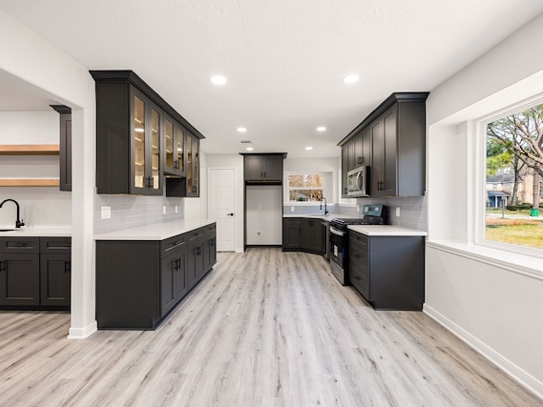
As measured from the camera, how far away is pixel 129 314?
2.50m

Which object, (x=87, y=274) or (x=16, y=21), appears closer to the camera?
(x=16, y=21)

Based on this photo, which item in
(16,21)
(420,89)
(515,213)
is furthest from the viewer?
(420,89)

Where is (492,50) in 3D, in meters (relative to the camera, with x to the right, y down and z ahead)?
(1.75, -1.21, 2.03)

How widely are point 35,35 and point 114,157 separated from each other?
1.02 metres

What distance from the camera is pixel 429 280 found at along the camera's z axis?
2863 mm

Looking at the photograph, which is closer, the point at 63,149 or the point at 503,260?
the point at 503,260

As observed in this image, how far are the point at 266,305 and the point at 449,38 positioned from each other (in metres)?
3.07

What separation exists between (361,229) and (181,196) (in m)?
2.76

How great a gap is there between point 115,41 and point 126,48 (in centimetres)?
9

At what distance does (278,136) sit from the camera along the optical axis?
475cm

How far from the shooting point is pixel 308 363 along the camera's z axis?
200 centimetres

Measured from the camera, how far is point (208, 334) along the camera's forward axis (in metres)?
2.44

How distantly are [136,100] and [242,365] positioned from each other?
8.70 ft

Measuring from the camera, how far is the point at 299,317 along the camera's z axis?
2.80 metres

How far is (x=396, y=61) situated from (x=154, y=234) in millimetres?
2762

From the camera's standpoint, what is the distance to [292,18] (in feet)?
5.63

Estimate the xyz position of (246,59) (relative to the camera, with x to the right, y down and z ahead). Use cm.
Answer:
(-21, -123, 220)

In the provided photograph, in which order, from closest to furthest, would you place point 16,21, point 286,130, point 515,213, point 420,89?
point 16,21
point 515,213
point 420,89
point 286,130

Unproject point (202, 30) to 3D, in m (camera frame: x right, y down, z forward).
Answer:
(-0.49, -1.24, 1.83)

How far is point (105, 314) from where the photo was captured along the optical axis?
2.50 m

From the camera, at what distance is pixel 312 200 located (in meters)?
6.87
